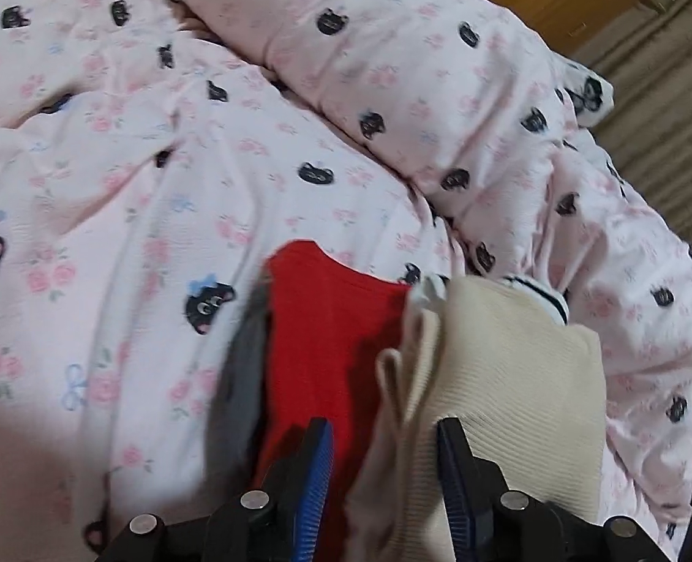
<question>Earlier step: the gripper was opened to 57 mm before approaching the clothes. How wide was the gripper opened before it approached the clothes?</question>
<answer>It was opened to 57 mm.</answer>
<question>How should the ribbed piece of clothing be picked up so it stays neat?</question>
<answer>Grip it gently through all its layers and lift slowly so it doesn't unfold or stretch.</answer>
<question>Of the two, point (x=247, y=95) and point (x=577, y=353), which one is farther back?</question>
<answer>point (x=247, y=95)</answer>
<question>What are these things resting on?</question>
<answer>A bed with patterned bedding</answer>
<question>What depth does the camera see the folded cream ribbed garment at pixel (x=513, y=385) at?</question>
<answer>0.131m</answer>
<question>How far away does the red jersey at pixel (x=329, y=349) sit from the point where this was shot?</question>
<answer>0.148m</answer>
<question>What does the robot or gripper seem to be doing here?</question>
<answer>It seems to be handling or sorting folded clothes.</answer>
